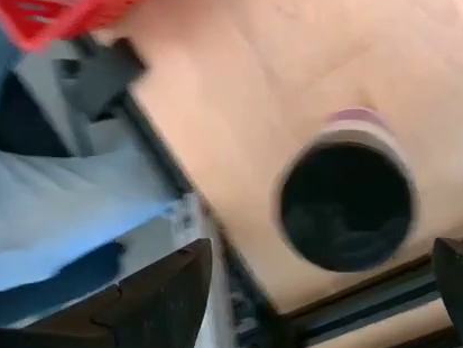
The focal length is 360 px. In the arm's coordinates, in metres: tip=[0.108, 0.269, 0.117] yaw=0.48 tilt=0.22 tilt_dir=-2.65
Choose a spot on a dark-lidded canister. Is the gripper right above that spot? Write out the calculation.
Dark-lidded canister: pixel (346, 205)
Spot straight below the gripper: (327, 230)
Error right in the image ≈ 0.006 m
Error up in the image ≈ 0.008 m
Image right, in the arm's axes = (cos(yaw), sin(yaw)) = (cos(0.48), sin(0.48)) = (0.887, 0.462)
Image up, in the arm's axes = (-sin(yaw), cos(yaw)) = (-0.462, 0.887)
Move = error right * image right + error up * image up = 0.006 * (0.887, 0.462) + 0.008 * (-0.462, 0.887) = (0.002, 0.010) m
Goal = tip + move = (0.108, 0.269) + (0.002, 0.010) = (0.110, 0.279) m
Length of the move = sqrt(0.002^2 + 0.010^2) = 0.010 m
Lined up (within 0.02 m)? 0.010 < 0.02, so yes
